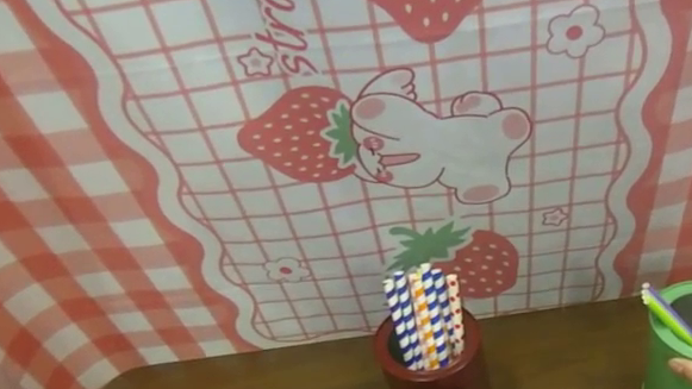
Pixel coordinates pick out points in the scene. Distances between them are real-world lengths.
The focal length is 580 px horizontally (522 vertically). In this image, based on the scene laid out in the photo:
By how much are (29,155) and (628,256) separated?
606 millimetres

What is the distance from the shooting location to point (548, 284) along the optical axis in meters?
0.654

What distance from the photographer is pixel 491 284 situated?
0.651 metres

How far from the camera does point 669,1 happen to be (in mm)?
415

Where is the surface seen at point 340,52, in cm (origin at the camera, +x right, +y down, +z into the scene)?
(-0.3, -12.2, 45.4)

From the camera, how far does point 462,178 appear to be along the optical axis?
53.6 cm

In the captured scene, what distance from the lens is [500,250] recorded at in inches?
24.04

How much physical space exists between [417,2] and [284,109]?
0.495 ft

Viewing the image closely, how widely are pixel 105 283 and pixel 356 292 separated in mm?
272

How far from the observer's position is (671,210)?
0.572 metres

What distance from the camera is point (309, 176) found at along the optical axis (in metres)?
0.545

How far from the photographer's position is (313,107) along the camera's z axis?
19.66 inches

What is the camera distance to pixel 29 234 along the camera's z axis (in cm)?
61.3

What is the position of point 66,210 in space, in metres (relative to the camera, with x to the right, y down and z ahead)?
(-0.264, 0.017, 0.593)

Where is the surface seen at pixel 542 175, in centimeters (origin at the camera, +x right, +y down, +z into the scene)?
(18.6, -2.0, 53.0)
